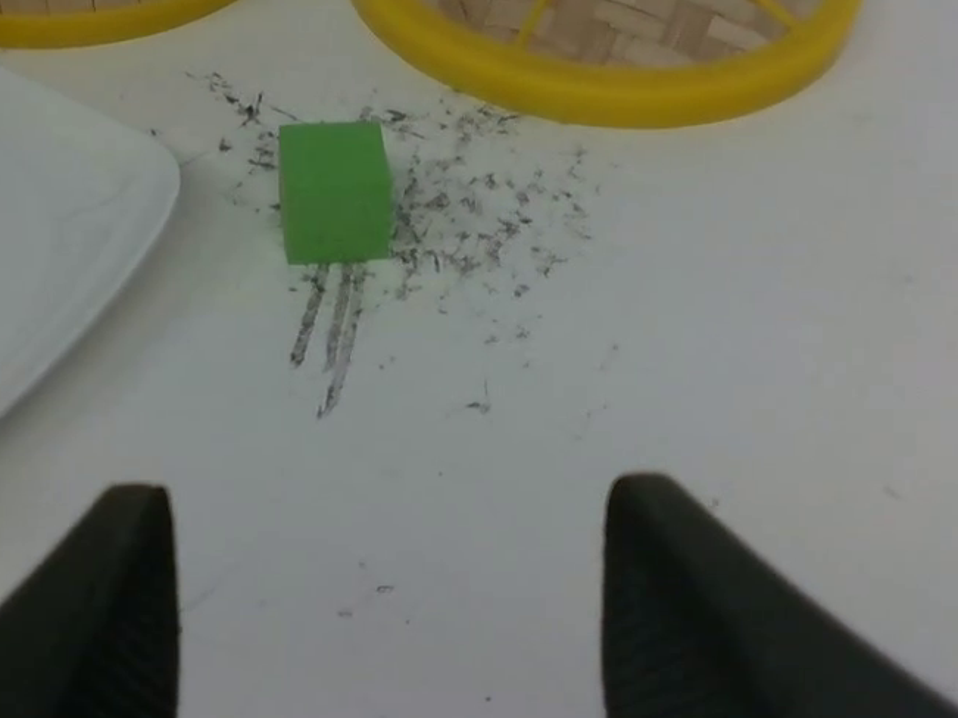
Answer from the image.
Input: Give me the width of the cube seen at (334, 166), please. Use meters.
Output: around 0.036 meters
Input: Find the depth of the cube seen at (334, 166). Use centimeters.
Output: around 43.8 centimeters
